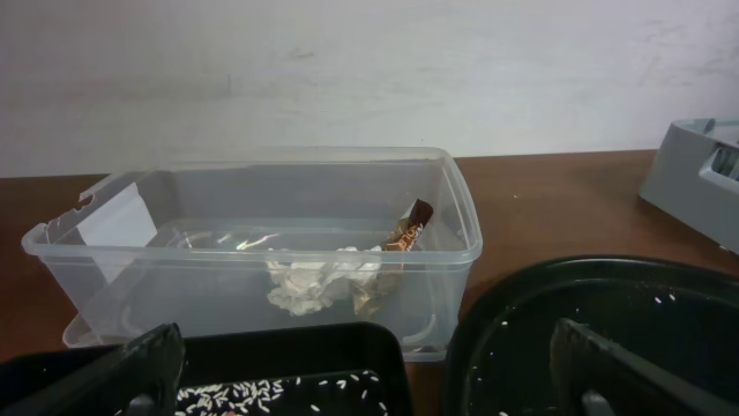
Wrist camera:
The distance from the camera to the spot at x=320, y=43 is 537 mm.
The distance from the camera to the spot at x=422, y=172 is 391 mm.
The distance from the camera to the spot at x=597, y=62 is 586 mm.
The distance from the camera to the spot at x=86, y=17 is 489 mm.
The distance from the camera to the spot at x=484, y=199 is 510 mm.
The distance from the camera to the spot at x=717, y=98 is 633 mm.
